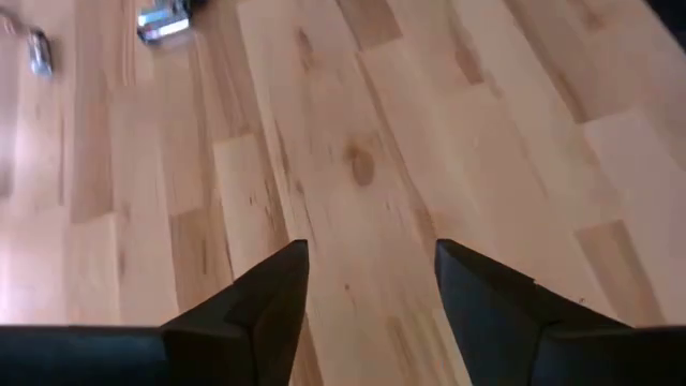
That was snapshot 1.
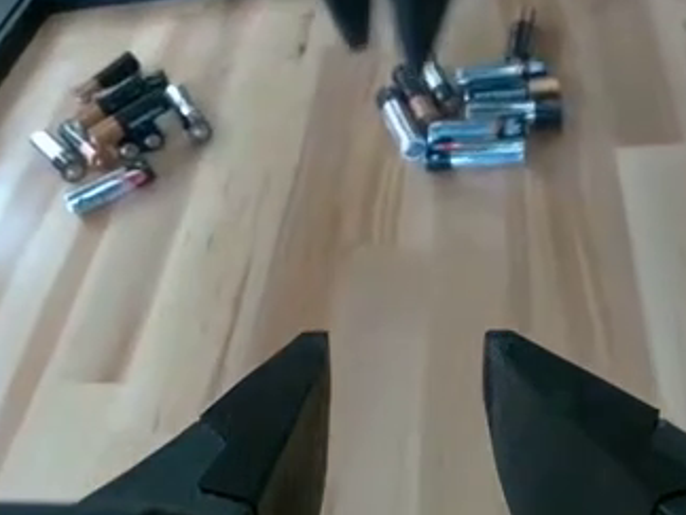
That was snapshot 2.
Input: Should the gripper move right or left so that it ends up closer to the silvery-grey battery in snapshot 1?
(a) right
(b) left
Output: b
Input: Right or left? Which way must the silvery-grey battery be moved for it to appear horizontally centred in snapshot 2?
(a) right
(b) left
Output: a
